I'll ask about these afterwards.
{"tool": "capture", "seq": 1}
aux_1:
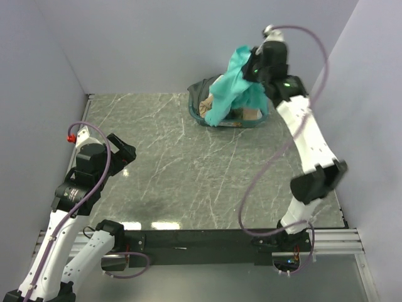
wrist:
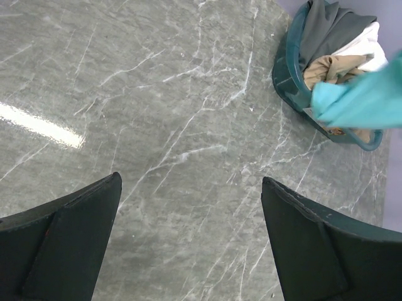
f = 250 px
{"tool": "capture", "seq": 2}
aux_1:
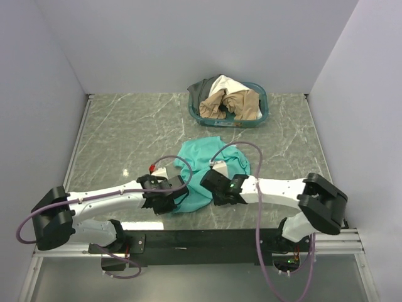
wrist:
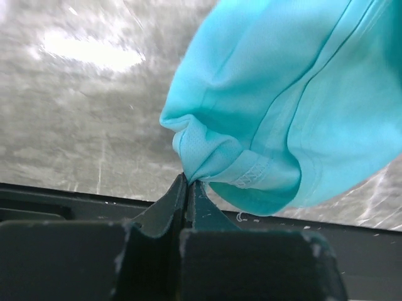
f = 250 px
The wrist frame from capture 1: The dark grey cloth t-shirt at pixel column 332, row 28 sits 47.9 cm from the camera.
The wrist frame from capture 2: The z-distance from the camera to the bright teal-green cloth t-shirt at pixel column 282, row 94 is 15.7 cm.
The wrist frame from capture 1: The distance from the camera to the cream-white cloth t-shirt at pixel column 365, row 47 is 48.9 cm.
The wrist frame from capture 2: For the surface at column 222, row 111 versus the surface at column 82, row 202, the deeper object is the surface at column 82, row 202.
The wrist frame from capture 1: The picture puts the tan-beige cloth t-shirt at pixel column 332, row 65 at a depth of 46.6 cm.
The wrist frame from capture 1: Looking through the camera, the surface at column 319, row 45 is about 47.2 cm away.
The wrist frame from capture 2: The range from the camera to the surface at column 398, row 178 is 20.9 cm.
